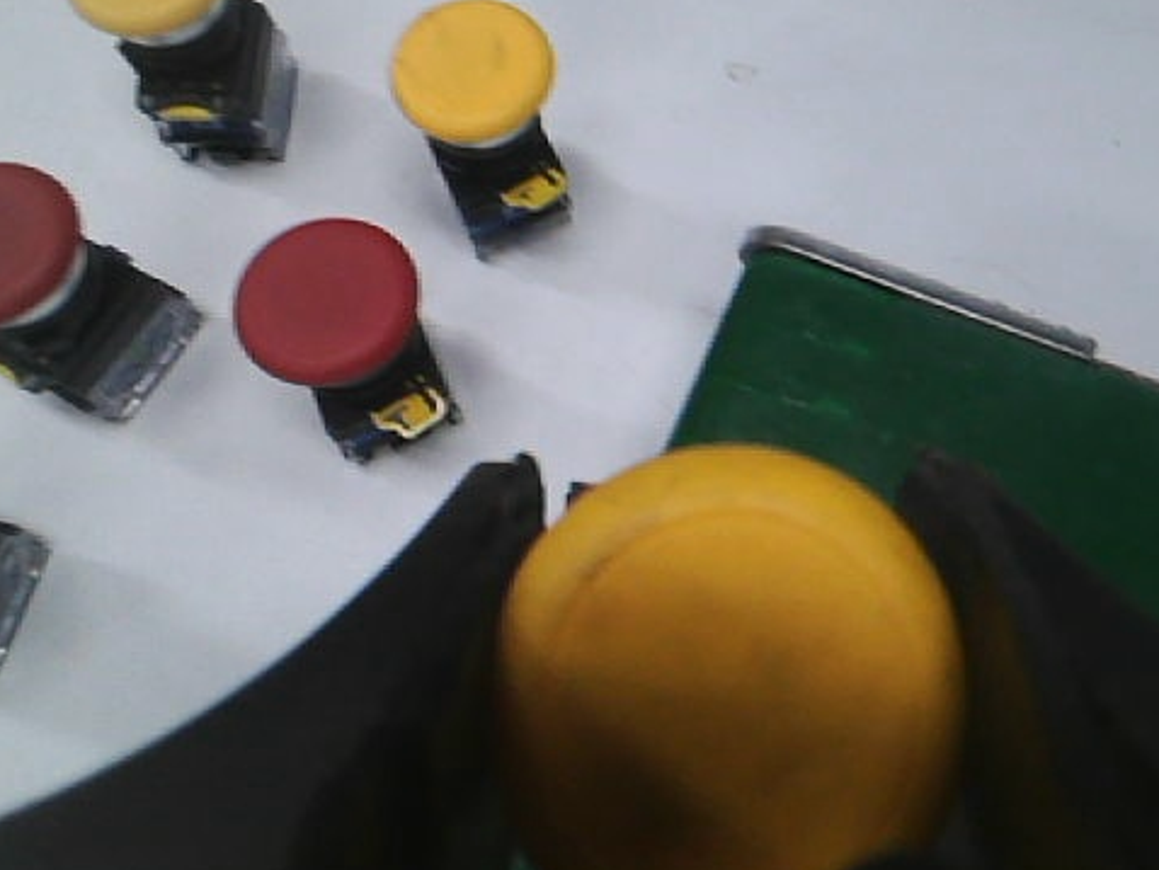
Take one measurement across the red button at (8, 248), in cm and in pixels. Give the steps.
Physical span: about 3.6 cm
Opposite edges: (8, 163), (8, 321)
Apparent span = 321 - 163 = 158 px
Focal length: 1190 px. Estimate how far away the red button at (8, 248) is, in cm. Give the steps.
Depth = focal length * physical span / apparent span = 1190 * 3.6 / 158 = 27.1 cm
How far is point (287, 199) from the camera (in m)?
0.342
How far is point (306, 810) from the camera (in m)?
0.063
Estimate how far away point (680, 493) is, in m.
0.098
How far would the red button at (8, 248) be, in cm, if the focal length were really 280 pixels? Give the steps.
Depth = focal length * physical span / apparent span = 280 * 3.6 / 158 = 6.4 cm
